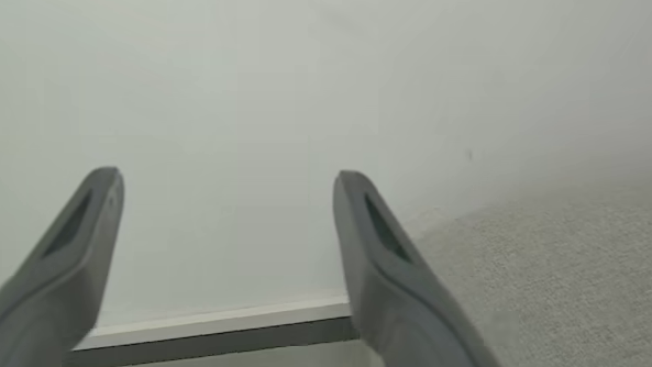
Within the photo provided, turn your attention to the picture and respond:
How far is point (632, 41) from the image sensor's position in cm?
60.3

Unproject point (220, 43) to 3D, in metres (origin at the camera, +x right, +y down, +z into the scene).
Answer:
(-0.110, -0.146, 0.543)

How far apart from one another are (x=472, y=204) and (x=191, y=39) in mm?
381

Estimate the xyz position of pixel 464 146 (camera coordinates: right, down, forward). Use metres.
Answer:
(0.153, -0.043, 0.640)

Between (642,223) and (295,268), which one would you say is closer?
(642,223)

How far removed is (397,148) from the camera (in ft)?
2.064

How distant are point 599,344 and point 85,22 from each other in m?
0.502

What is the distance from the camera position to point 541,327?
0.994 feet

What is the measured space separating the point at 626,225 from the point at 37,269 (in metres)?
0.349

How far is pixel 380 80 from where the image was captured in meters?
0.588

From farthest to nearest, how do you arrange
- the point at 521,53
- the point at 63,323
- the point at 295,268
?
the point at 295,268 → the point at 521,53 → the point at 63,323

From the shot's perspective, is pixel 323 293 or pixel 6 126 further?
pixel 323 293

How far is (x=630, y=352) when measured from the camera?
276mm

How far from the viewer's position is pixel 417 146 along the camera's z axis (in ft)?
2.074

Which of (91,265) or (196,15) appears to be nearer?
(91,265)

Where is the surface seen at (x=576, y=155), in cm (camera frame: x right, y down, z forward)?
(28.2, -3.4, 66.3)

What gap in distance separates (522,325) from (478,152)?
361mm

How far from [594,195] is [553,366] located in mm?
149

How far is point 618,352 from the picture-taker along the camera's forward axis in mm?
278

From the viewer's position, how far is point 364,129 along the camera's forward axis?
0.613m

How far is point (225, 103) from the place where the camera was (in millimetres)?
576

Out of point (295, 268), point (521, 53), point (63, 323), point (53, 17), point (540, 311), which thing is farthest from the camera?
point (295, 268)

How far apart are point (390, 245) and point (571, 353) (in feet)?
0.757
